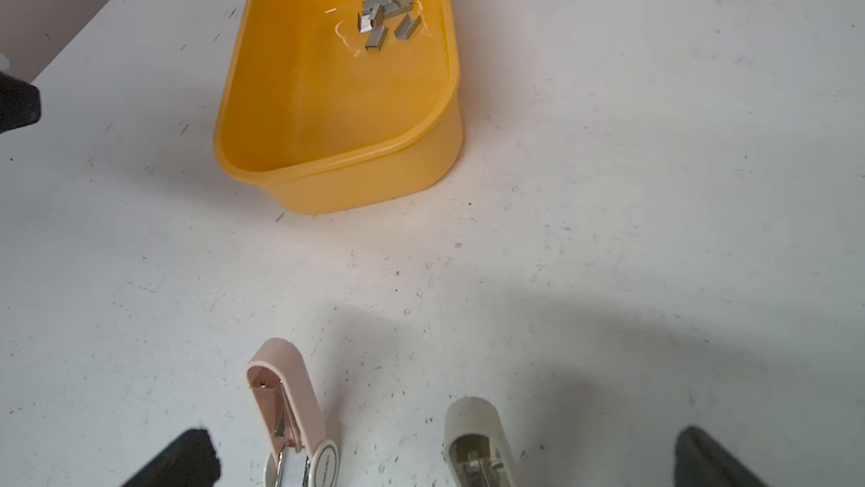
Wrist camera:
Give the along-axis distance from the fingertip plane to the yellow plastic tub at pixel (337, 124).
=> approximately 29.0 cm
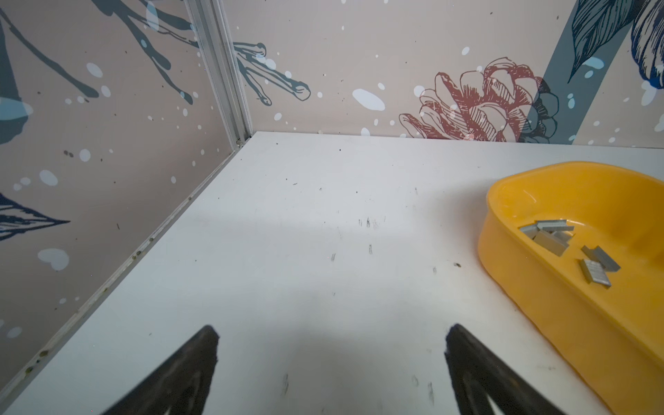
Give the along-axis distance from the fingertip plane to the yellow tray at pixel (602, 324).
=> approximately 2.2 cm
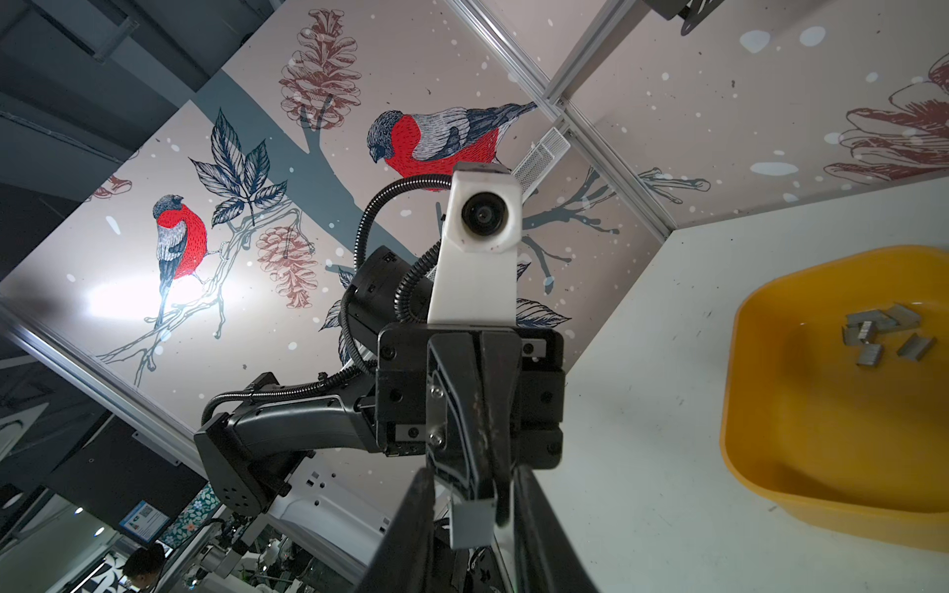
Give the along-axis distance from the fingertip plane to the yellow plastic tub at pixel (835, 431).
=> approximately 15.6 cm
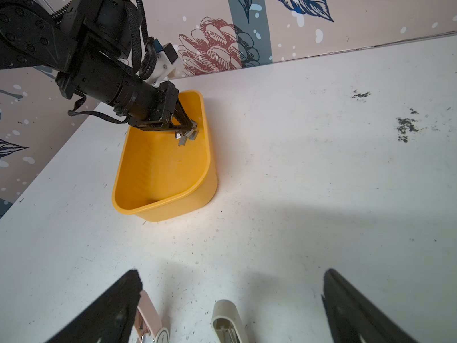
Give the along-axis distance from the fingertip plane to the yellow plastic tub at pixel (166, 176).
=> approximately 26.6 cm
